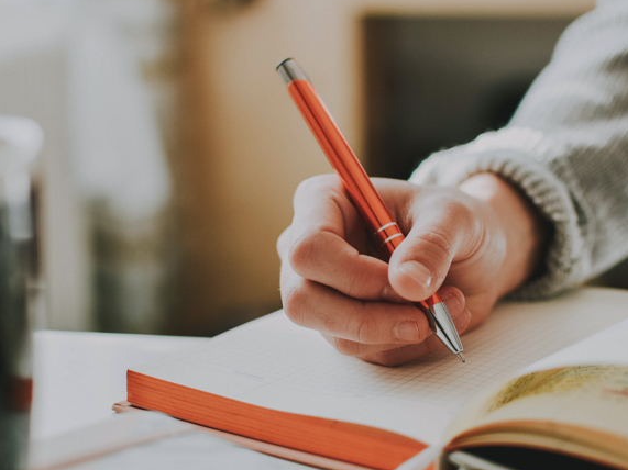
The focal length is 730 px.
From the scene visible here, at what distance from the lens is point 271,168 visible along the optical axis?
1.65 meters

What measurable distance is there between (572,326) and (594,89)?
0.26 metres

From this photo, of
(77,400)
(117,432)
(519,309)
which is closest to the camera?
(117,432)

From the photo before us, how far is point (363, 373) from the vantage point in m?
0.38

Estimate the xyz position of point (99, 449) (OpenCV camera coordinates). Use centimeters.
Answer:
(-8, 8, 28)

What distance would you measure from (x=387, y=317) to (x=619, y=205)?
0.30 m

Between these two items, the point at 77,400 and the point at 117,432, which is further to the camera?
the point at 77,400

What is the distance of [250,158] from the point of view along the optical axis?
1.66m

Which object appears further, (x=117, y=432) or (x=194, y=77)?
(x=194, y=77)

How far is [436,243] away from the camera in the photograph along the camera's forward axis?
37cm

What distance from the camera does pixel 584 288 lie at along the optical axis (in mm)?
537

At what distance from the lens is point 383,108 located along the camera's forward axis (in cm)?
172

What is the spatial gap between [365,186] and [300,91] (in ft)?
0.23

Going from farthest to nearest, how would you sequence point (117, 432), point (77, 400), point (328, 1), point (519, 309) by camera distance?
point (328, 1)
point (519, 309)
point (77, 400)
point (117, 432)

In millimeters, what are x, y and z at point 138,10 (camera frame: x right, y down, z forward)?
(-336, -430, 1404)

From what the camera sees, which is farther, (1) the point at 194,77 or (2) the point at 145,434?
(1) the point at 194,77

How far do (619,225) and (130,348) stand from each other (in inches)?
15.2

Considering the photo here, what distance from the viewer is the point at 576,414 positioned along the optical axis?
27 cm

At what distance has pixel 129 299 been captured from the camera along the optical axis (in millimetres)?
1464

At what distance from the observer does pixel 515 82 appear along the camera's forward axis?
64.6 inches

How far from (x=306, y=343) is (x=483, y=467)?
0.55ft

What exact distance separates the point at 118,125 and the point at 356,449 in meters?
1.20

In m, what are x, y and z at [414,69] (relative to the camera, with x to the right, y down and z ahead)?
(0.24, -0.40, 1.76)
